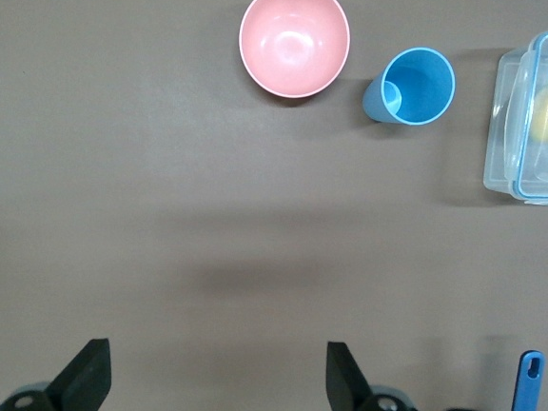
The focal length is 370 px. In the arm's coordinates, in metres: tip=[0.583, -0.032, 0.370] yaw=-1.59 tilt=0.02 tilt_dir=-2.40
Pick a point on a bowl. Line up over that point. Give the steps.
Bowl: at (295, 28)
Spot straight below the gripper: (233, 224)
Gap right in the picture ≈ 0.086 m
Gap up in the picture ≈ 0.261 m
Picture right, in the arm's axes = (cos(yaw), sin(yaw)) = (cos(-1.59), sin(-1.59)) = (-0.019, -1.000)
Picture up, in the arm's axes = (-sin(yaw), cos(yaw)) = (1.000, -0.019)
Move = gap right · picture right + gap up · picture up = 0.086 · (-0.019, -1.000) + 0.261 · (1.000, -0.019) = (0.259, -0.091) m
New position = tip + move = (0.583, -0.032) + (0.259, -0.091) = (0.842, -0.123) m
Distance to move = √(0.259² + (-0.091)²) = 0.275 m
Lined up before the move (within 0.02 m)? 0.275 ≥ 0.02, so no
